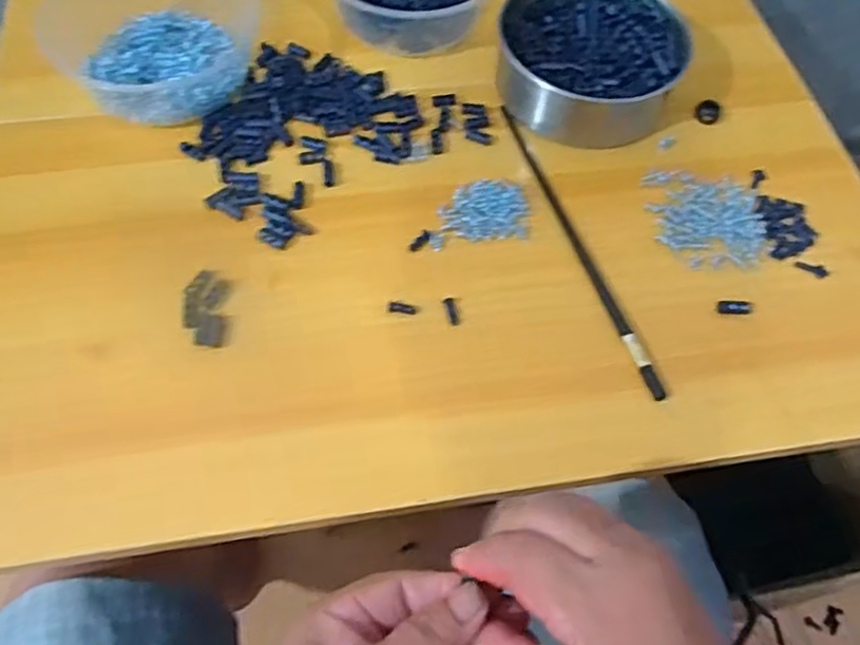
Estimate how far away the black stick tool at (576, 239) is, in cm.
45.2
